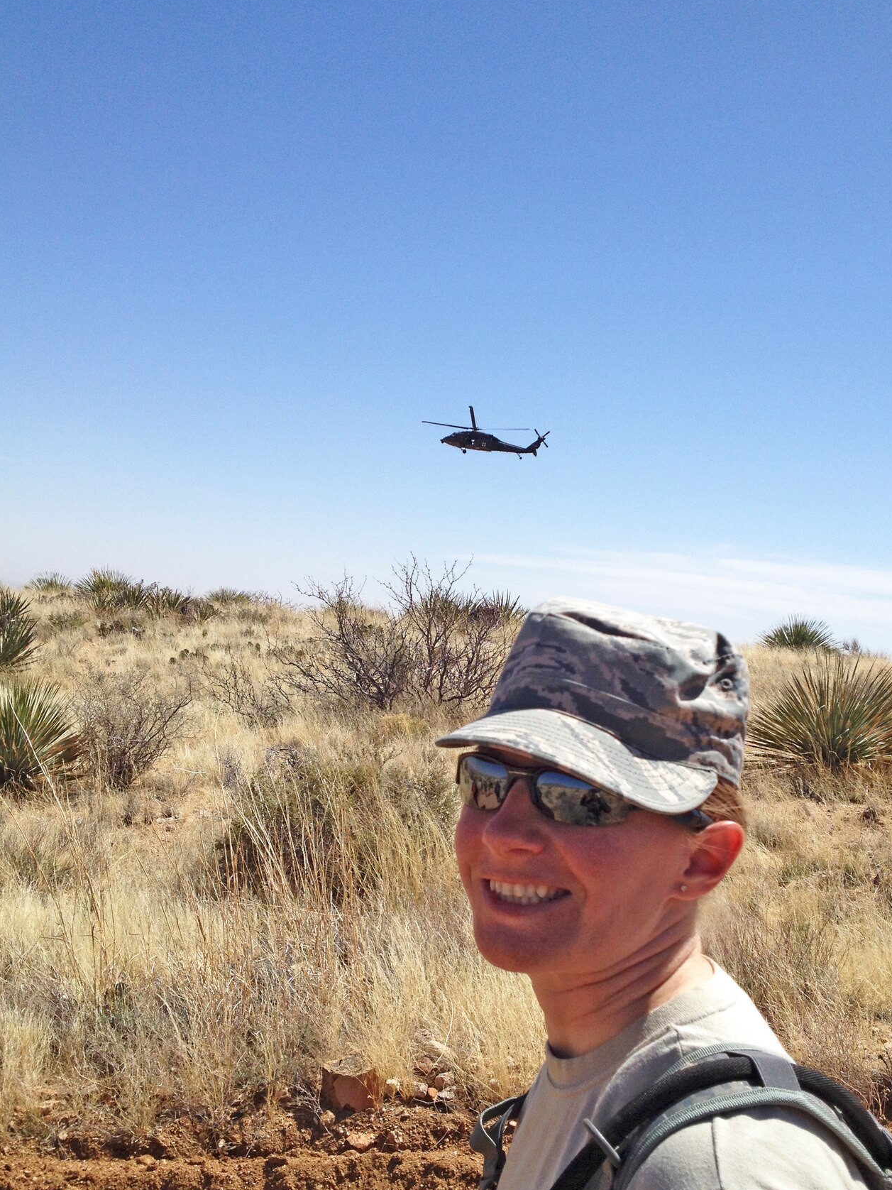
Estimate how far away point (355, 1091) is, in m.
3.869
